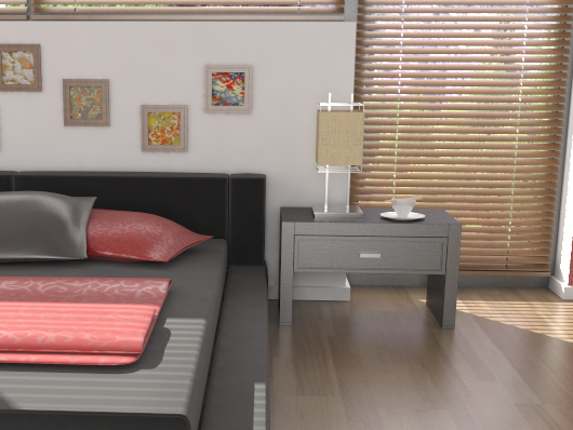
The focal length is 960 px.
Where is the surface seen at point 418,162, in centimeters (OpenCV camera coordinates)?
(60, -24, 450)

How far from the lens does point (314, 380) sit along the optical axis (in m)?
3.19

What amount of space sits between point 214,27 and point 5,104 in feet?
3.17

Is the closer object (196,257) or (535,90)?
(196,257)

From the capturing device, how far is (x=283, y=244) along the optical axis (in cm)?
381

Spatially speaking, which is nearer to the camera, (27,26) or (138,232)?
(138,232)

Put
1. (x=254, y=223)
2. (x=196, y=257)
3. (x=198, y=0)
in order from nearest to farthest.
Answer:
(x=196, y=257)
(x=254, y=223)
(x=198, y=0)

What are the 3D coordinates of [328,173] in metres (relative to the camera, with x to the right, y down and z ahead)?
(0.17, -0.17, 4.00)

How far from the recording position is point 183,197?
4.03m

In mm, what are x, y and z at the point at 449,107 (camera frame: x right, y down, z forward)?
(729, -480, 4467)

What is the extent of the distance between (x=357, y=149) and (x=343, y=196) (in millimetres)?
377

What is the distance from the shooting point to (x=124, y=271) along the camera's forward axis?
11.0 ft

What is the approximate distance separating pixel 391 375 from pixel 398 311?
88 centimetres

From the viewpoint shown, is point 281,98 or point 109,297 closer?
point 109,297

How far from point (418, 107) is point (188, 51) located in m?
1.09

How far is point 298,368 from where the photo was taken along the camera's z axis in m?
3.31

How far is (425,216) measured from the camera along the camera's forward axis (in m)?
4.00

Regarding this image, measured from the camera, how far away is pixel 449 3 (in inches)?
173

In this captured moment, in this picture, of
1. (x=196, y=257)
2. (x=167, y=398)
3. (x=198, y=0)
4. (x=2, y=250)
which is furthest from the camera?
(x=198, y=0)

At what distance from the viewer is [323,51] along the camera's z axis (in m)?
4.14

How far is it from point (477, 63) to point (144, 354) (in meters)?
2.64

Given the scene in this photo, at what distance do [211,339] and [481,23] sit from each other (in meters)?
2.36

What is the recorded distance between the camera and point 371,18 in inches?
173
